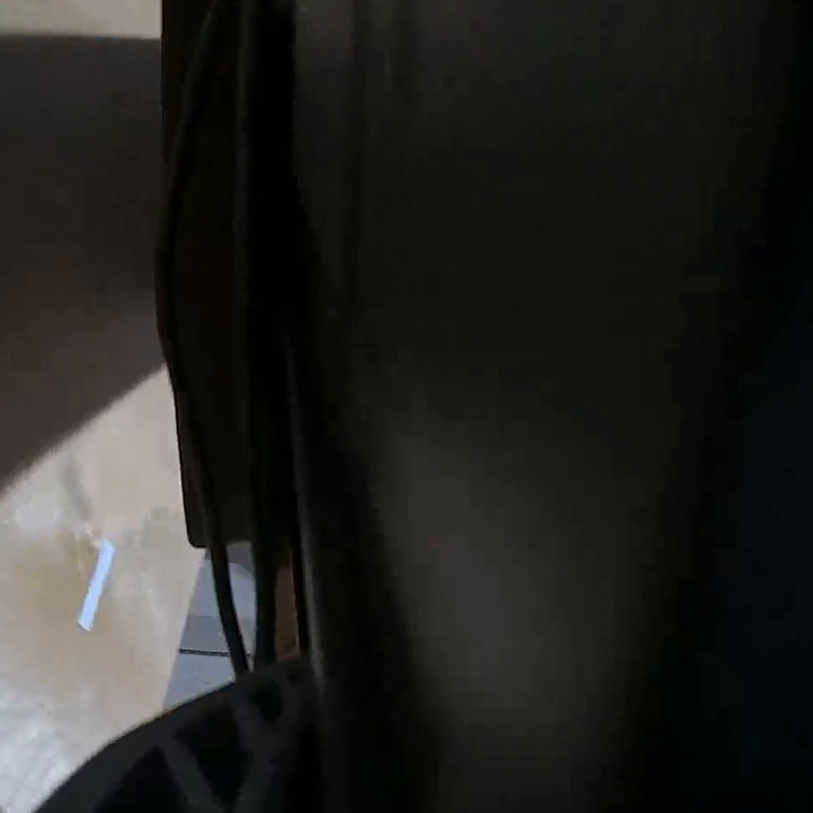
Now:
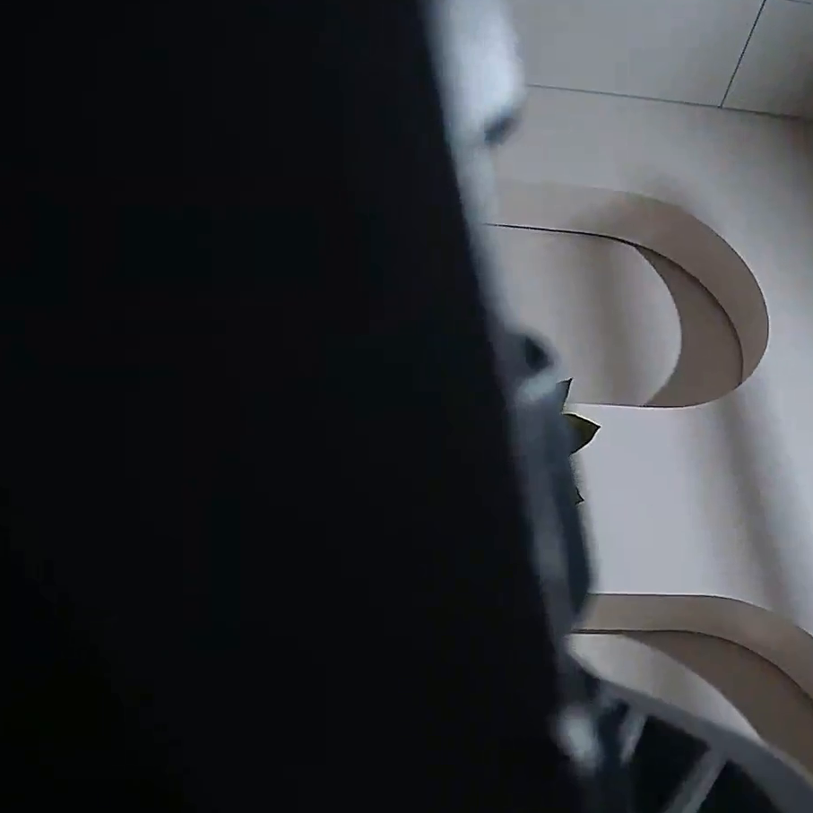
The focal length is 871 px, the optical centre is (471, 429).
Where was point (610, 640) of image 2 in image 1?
out of view
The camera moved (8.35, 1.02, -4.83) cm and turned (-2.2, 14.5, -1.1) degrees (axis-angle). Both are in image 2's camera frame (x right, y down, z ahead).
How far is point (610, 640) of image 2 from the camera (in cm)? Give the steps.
Match in image 1: out of view, so can't triangulate
Depth by eye: about 193.5 cm
